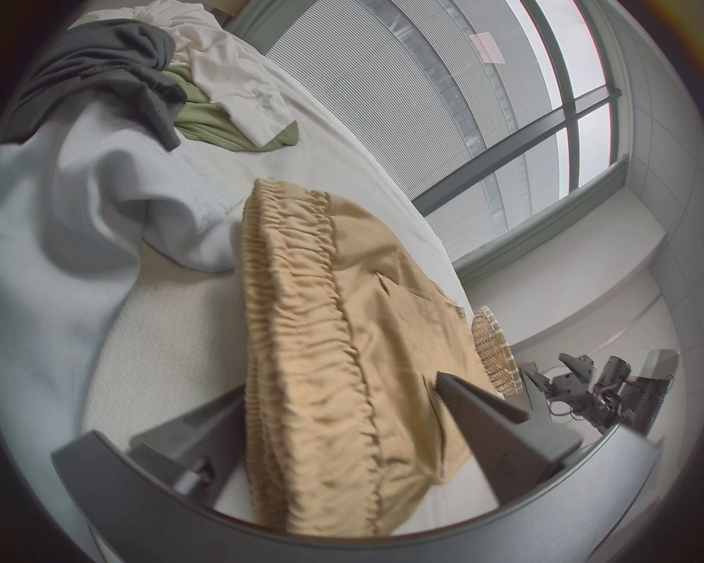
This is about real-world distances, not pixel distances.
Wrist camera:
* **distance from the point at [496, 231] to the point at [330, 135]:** 1.7 metres
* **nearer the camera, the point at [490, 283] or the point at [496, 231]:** the point at [496, 231]
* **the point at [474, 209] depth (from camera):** 1.3 metres
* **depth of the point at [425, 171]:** 1.1 metres
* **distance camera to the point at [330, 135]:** 0.3 metres
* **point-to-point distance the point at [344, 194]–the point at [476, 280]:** 2.1 metres
